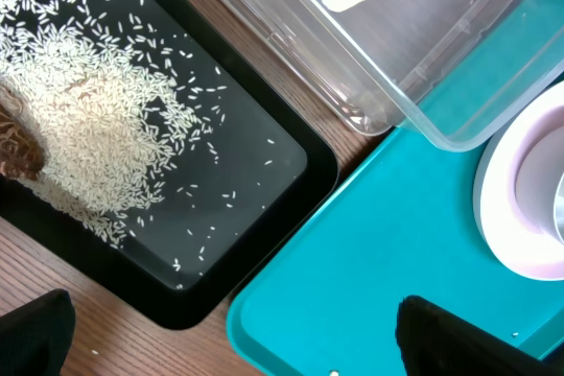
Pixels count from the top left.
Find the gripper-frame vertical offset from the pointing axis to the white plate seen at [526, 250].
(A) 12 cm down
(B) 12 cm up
A
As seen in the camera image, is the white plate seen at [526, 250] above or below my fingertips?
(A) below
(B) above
B
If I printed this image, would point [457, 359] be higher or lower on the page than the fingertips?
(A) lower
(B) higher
A
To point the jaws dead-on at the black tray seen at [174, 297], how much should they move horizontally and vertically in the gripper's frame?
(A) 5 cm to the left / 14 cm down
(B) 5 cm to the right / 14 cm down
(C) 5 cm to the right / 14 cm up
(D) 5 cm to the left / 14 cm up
A
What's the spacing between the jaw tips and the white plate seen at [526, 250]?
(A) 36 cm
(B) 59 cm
A
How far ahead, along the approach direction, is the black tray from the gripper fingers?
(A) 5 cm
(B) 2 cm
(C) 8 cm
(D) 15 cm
D
